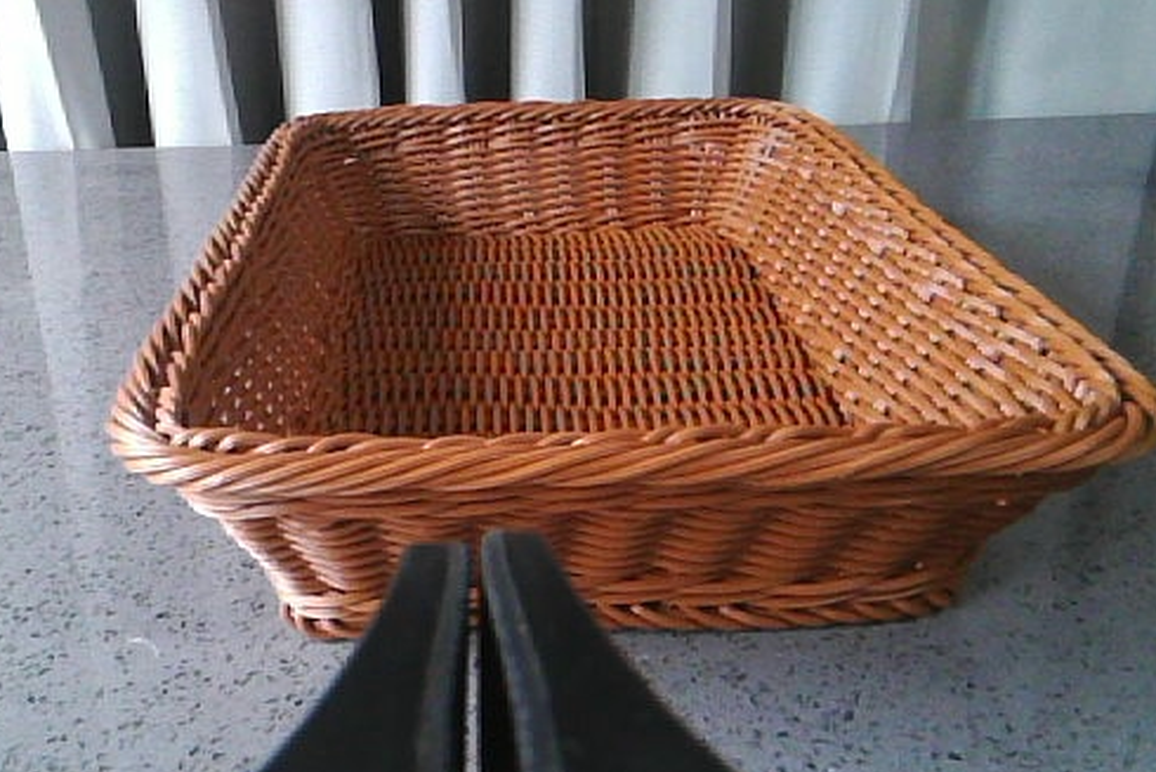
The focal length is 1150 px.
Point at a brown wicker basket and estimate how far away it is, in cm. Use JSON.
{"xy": [666, 336], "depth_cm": 44.4}
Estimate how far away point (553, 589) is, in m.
0.10
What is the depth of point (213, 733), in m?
0.27
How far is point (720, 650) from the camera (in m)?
0.29
